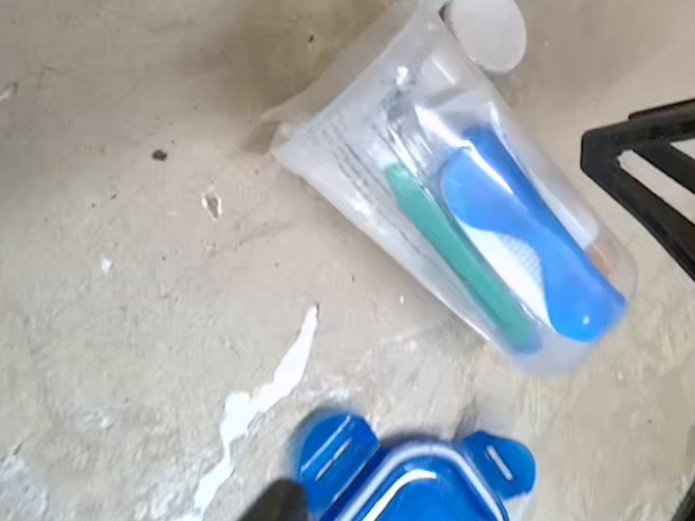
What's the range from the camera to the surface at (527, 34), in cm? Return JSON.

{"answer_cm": 34.8}

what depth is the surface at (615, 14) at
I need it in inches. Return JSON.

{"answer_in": 14.9}

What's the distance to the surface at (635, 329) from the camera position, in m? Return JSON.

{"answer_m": 0.359}

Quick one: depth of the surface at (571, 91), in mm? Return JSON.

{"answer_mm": 357}

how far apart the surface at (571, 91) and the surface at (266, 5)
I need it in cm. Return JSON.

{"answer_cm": 16.9}

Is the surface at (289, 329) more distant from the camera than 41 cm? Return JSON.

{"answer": false}

